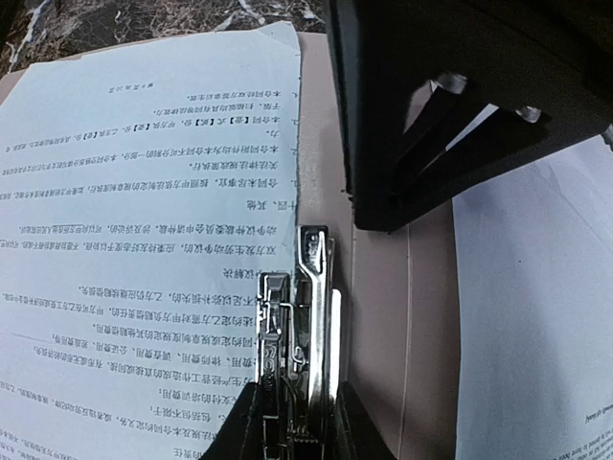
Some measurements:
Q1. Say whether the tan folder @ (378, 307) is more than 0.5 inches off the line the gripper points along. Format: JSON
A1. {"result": true}

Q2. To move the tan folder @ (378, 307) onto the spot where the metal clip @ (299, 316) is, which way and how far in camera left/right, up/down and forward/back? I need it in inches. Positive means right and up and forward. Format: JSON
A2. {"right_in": -1.1, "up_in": 0.0, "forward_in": -0.3}

